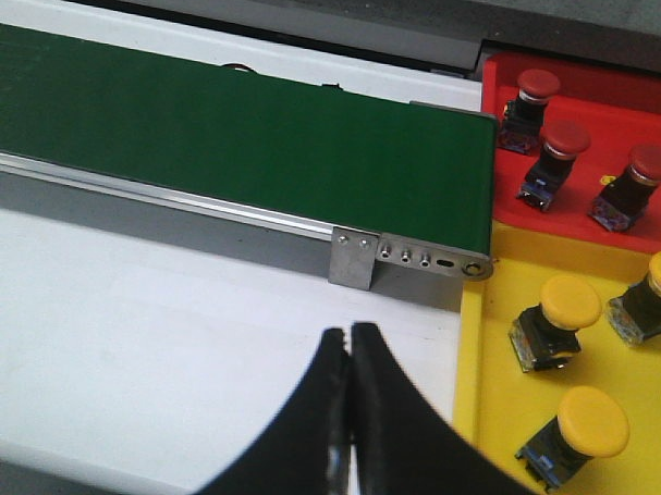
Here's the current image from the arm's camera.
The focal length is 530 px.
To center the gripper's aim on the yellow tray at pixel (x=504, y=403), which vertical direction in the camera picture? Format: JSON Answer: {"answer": "down"}
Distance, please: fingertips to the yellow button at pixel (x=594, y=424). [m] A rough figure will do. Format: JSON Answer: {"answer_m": 0.23}
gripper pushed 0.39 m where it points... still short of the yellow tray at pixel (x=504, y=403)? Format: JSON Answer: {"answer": false}
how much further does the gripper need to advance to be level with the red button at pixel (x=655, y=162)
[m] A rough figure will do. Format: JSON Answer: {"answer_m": 0.31}
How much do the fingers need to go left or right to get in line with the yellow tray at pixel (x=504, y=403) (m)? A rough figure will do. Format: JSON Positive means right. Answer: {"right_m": 0.10}
